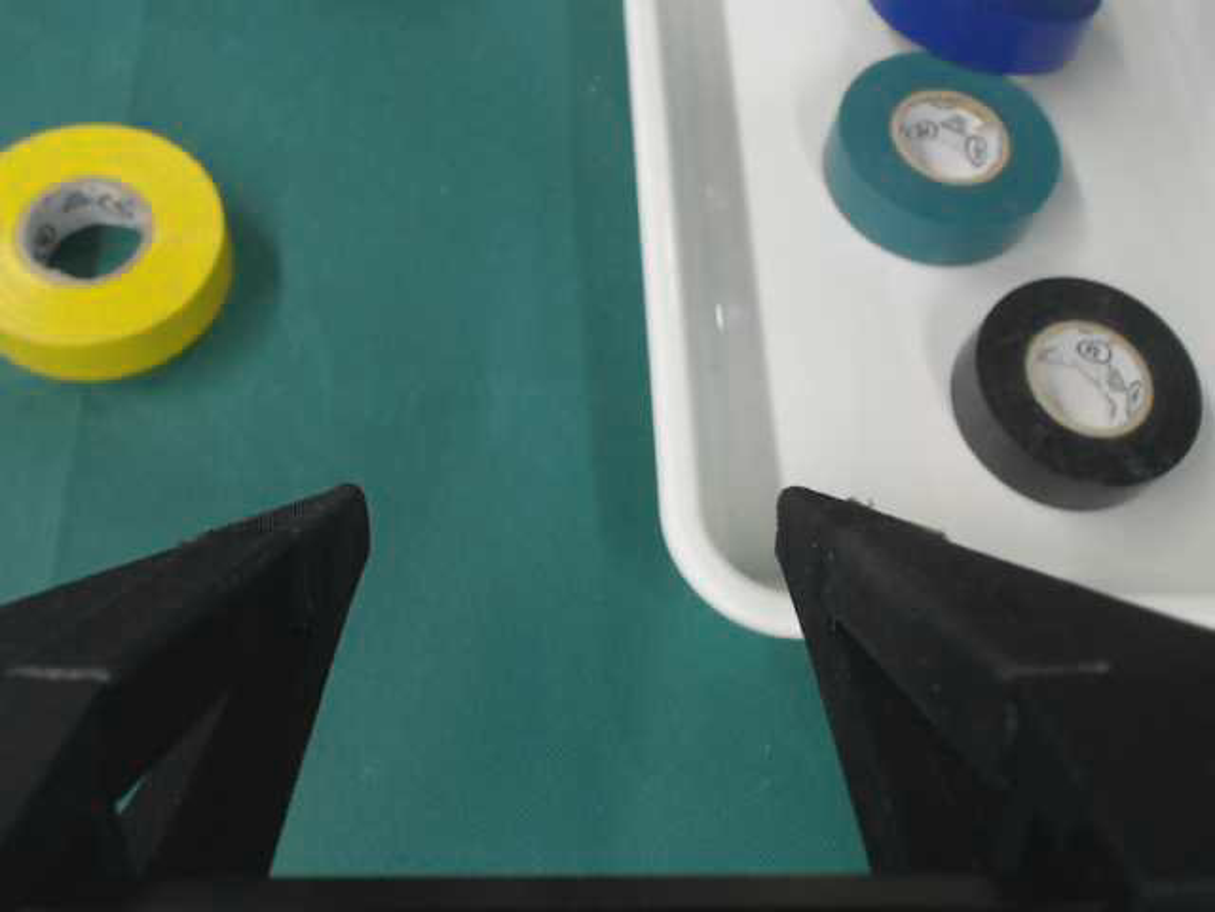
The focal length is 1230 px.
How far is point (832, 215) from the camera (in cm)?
38.6
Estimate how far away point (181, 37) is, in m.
0.387
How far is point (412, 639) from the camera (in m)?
0.304
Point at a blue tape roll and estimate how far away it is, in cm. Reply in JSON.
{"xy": [997, 37], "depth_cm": 39.6}
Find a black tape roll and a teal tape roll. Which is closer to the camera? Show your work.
Black tape roll: at (1077, 398), depth: about 34.7 cm
Teal tape roll: at (942, 152), depth: about 38.2 cm
Depths: 34.7 < 38.2
Answer: black tape roll
